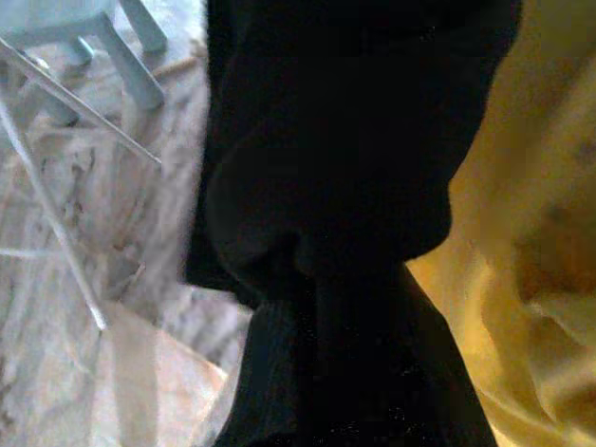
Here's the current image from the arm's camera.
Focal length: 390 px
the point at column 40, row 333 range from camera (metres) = 0.861
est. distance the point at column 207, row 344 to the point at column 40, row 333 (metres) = 0.391
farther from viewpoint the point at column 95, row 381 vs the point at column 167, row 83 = point at column 167, row 83
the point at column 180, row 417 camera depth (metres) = 0.756
